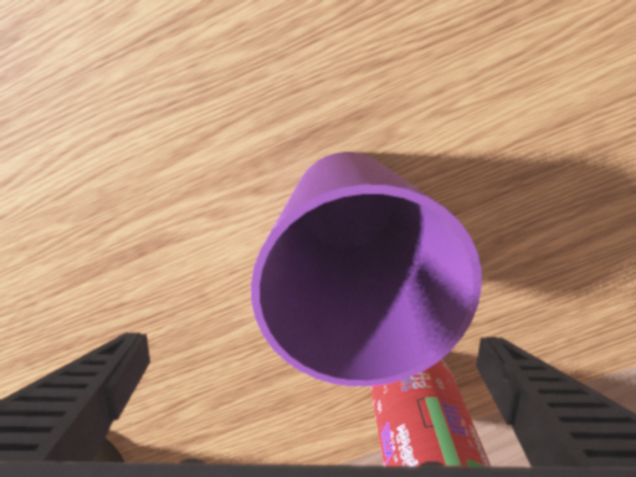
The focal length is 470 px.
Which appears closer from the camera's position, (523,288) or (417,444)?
(417,444)

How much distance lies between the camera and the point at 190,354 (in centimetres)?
29.4

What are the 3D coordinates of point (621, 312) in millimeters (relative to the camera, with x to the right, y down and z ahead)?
(187, 45, 286)

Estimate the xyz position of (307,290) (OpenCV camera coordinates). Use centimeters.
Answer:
(-0.5, 2.4, 21.5)

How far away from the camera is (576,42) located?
22.5 cm

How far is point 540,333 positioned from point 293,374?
0.519 feet

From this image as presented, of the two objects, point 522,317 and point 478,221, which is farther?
point 522,317

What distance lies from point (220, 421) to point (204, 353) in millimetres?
57

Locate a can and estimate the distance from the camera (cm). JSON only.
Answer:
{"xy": [426, 421], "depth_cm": 23.7}

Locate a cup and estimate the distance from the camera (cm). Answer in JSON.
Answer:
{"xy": [364, 276], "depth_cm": 23.6}

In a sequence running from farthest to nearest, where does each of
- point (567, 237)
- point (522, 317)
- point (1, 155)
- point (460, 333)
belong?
point (522, 317) → point (567, 237) → point (1, 155) → point (460, 333)

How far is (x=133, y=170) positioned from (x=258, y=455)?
0.214 metres

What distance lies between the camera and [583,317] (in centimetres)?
28.7

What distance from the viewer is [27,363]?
29.5 cm

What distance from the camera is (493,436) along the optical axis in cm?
32.6

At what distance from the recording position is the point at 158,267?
270 mm

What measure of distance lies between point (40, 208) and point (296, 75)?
15.7cm

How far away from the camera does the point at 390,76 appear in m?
0.230

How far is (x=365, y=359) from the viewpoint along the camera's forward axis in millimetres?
188
